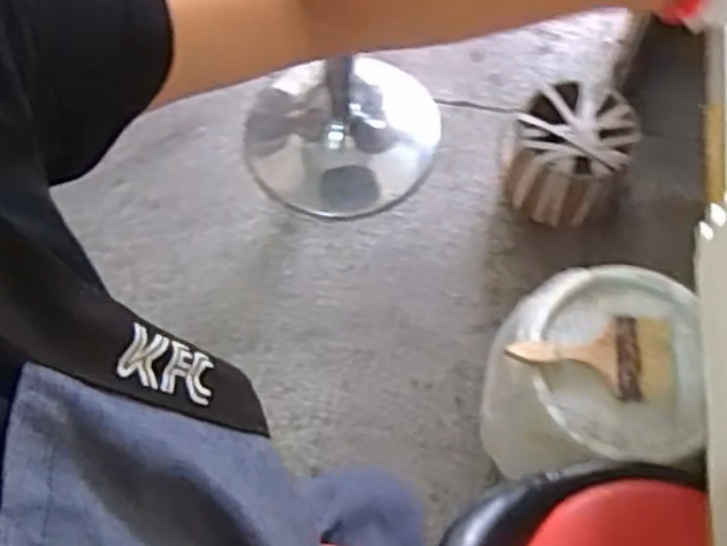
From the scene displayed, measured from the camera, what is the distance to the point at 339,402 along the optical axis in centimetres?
144.5

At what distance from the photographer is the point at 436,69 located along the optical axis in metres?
1.726

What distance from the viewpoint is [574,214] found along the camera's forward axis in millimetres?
1475

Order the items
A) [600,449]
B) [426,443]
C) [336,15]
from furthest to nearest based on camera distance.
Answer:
[426,443] > [600,449] > [336,15]

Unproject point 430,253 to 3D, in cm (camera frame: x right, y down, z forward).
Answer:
(12.3, -3.6, 155.9)

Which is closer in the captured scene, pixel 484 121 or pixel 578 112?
pixel 578 112

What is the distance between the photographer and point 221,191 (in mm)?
1605

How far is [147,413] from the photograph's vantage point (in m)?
0.291

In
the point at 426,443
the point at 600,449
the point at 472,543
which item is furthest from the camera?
the point at 426,443

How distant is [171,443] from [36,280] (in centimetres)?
7.2

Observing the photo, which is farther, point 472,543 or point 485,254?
point 485,254

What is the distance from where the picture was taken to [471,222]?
5.168 ft

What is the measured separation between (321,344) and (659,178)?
0.685 meters

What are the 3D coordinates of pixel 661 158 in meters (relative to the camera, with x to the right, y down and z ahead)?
(0.544, -0.209, 1.536)

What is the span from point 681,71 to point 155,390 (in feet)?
5.078

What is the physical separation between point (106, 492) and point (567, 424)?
750 millimetres

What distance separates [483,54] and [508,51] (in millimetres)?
59

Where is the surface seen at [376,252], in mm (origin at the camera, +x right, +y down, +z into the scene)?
(25, -38, 1559)

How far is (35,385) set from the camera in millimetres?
260

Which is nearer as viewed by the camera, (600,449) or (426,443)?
(600,449)

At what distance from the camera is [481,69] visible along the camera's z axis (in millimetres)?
1742

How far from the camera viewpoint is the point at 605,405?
95.6cm

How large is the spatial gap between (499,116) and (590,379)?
82.3cm
